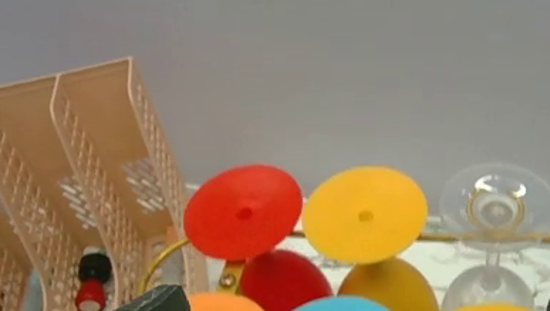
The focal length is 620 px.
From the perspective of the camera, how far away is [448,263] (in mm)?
761

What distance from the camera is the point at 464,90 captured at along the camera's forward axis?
2.304 ft

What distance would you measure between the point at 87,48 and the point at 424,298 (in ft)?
2.12

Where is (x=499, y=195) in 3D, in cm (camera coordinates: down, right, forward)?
(2.3, 13.6, 35.9)

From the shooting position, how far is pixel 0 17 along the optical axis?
3.093 ft

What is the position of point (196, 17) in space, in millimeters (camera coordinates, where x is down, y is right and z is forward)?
(-166, -90, 802)

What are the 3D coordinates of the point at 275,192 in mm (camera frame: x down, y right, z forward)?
(24, 1, 407)

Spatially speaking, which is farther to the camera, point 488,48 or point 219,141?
point 219,141

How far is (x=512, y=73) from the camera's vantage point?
66.3cm

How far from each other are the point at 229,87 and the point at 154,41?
11.0 cm

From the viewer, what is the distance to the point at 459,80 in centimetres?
69.6

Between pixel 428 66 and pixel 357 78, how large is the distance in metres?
0.09

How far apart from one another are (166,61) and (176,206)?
0.22 m

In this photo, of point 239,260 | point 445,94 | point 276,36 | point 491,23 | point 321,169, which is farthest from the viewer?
point 321,169

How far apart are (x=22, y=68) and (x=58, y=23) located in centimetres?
13.2

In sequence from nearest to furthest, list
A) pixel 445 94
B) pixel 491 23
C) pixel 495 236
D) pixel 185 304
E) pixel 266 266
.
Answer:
1. pixel 185 304
2. pixel 495 236
3. pixel 266 266
4. pixel 491 23
5. pixel 445 94

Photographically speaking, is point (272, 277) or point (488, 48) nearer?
point (272, 277)

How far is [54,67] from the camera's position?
0.96 m

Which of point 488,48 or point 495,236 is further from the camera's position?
point 488,48

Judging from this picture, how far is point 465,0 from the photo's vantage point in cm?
63.8

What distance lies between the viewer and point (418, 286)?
17.08 inches

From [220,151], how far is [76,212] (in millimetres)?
214

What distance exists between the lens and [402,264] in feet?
1.42
